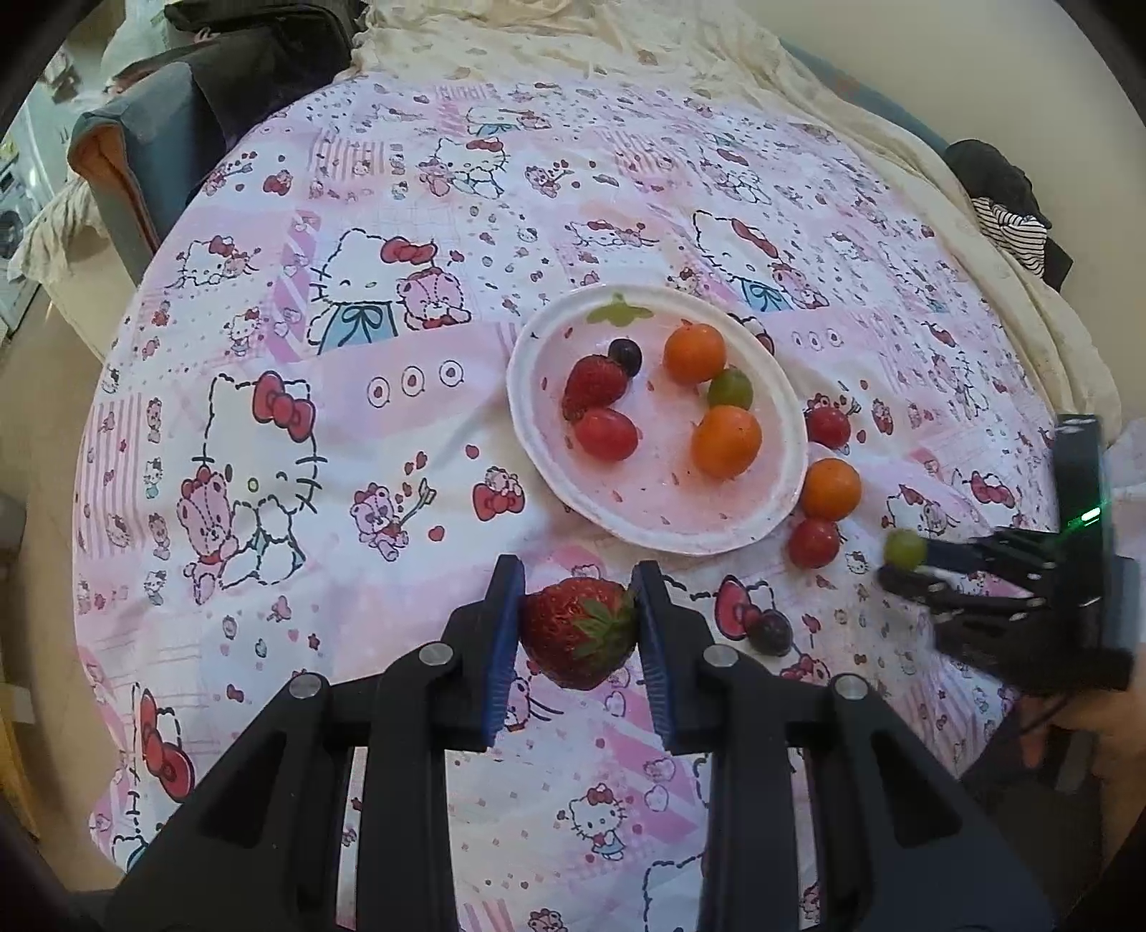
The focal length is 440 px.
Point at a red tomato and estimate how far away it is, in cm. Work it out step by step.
Pixel: (607, 435)
Opposite edges: (584, 415), (630, 455)
Span in pixels = √((630 − 584)² + (455 − 415)²) = 61 px
Actual span ≈ 3.4 cm
Distance from the camera = focal length × actual span ÷ span in pixels = 440 × 3.4 ÷ 61 = 24.5 cm
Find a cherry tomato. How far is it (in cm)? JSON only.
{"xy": [814, 545], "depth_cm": 23.4}
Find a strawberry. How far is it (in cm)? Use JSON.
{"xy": [579, 626], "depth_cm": 9.5}
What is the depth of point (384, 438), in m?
0.230
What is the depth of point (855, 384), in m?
0.315
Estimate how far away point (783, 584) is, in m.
0.240
